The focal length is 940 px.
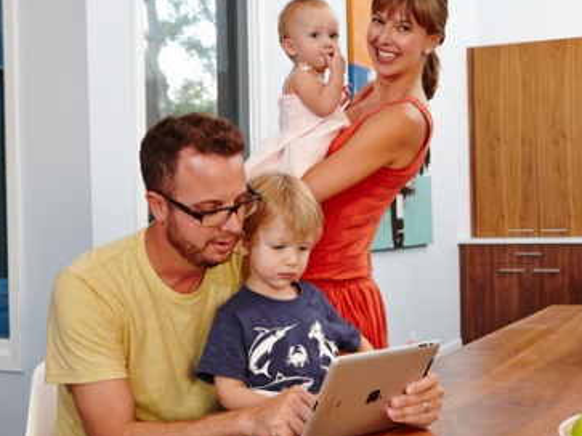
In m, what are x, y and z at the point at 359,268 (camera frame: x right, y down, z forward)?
(0.15, 0.11, 1.99)

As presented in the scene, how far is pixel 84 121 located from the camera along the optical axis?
3.05 meters

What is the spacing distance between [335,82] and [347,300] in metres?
0.60

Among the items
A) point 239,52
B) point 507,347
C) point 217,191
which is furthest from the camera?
point 239,52

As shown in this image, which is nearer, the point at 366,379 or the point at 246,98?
the point at 366,379

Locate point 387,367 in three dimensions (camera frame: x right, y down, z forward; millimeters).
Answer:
(140, 218, 1355)

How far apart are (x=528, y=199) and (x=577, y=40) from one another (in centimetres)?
105

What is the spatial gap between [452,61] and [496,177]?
0.82 meters

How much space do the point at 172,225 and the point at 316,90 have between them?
76 cm

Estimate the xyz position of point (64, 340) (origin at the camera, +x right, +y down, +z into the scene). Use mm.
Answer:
(-372, 202, 1573)

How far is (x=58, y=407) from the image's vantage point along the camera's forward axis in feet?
5.56

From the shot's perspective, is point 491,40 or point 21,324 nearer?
point 21,324

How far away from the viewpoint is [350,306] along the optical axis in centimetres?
194

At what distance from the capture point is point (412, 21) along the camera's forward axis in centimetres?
184

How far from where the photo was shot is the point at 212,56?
148 inches

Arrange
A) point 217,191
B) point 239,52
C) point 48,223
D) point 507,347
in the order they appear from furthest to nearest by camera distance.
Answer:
point 239,52
point 48,223
point 507,347
point 217,191

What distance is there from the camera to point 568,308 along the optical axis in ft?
10.4

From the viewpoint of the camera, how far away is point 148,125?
3.38 m

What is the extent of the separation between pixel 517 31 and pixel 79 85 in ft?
13.3

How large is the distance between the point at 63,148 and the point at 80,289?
5.16 ft

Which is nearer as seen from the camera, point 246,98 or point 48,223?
point 48,223

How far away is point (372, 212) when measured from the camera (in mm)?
1953

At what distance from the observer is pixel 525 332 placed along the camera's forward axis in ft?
8.49
